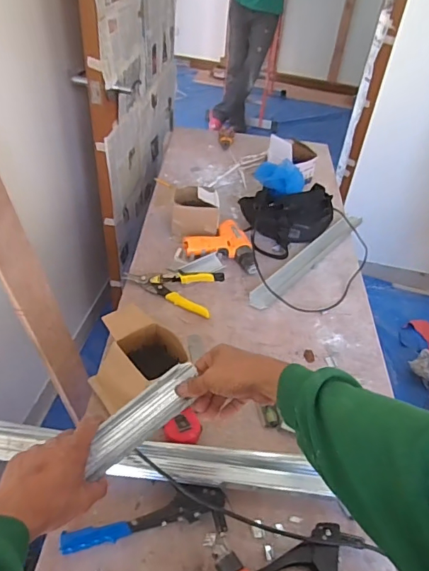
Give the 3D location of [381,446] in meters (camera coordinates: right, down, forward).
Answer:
(0.127, 0.123, 0.333)

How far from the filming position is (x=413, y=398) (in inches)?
70.48

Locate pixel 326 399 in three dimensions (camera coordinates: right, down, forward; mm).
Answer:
(104, 106, 411)

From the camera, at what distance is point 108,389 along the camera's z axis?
837 mm

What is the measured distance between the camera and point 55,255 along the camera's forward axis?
1.47m

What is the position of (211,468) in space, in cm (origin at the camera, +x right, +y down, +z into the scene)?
(-0.5, 29.8, 71.5)

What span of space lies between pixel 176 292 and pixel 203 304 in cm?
6.9

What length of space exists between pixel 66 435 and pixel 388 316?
189.6 cm

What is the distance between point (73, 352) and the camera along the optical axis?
104.3 centimetres

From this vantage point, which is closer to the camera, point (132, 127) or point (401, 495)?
point (401, 495)

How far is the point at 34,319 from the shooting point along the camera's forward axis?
0.90 metres

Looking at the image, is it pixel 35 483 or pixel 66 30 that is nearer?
pixel 35 483

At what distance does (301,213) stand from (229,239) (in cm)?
22.0

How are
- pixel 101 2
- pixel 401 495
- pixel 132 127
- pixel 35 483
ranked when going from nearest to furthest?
pixel 401 495, pixel 35 483, pixel 101 2, pixel 132 127

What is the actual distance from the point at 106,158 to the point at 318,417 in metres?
1.08

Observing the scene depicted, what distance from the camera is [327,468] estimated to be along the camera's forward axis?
1.249 feet

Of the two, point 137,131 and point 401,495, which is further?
point 137,131

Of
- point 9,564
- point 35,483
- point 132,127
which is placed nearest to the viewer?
point 9,564

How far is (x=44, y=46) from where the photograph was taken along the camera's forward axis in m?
1.21

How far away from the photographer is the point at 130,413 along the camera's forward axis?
0.57 m

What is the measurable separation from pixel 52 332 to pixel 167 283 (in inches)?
10.76

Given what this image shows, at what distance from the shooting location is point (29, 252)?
0.88m

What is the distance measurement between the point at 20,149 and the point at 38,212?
18.6 cm
